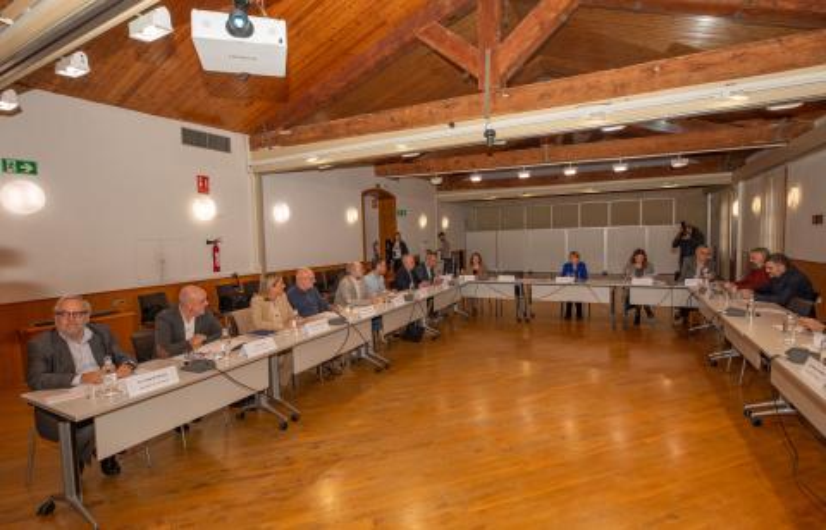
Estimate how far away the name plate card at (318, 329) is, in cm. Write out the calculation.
Edge pixels: (302, 330), (329, 325)
Real size ≈ 25.6 cm
Size in pixels = √((329 - 302)² + (330 - 325)²) = 27 px
Focal length ≈ 460 px
Depth = focal length · real size / size in pixels = 460 · 25.6 / 27 = 436.1 cm
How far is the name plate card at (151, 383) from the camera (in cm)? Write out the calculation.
Edge pixels: (125, 388), (178, 372)
Real size ≈ 33.0 cm
Size in pixels = √((178 - 125)² + (388 - 372)²) = 55 px
Depth = focal length · real size / size in pixels = 460 · 33.0 / 55 = 276.0 cm
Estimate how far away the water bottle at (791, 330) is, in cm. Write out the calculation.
Edge pixels: (790, 314), (792, 346)
Real size ≈ 23.9 cm
Size in pixels = √((792 - 790)² + (346 - 314)²) = 32 px
Depth = focal length · real size / size in pixels = 460 · 23.9 / 32 = 343.6 cm
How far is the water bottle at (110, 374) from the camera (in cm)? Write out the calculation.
Edge pixels: (110, 356), (109, 396)
Real size ≈ 22.8 cm
Size in pixels = √((110 - 109)² + (396 - 356)²) = 40 px
Depth = focal length · real size / size in pixels = 460 · 22.8 / 40 = 262.2 cm
